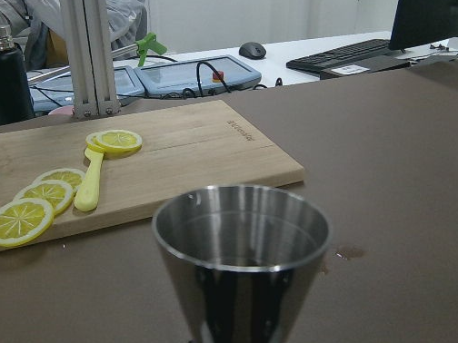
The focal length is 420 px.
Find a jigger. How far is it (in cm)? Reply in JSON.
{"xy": [243, 248], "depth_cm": 13.9}
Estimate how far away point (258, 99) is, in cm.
71.6
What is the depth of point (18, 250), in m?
0.38
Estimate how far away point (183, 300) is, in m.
0.12
